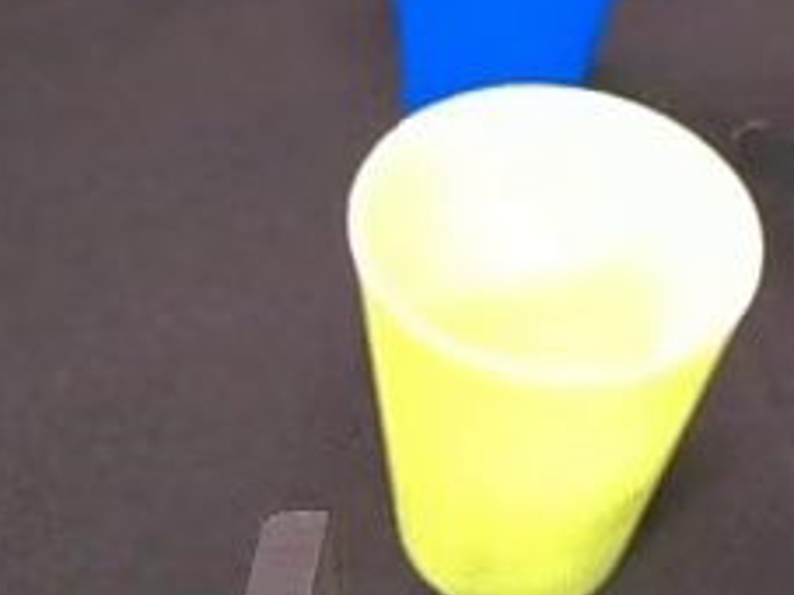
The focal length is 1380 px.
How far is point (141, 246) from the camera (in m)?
0.311
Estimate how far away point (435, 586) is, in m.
0.254
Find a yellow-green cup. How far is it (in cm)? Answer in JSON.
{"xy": [554, 239], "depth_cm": 24.8}
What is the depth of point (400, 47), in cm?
34.7
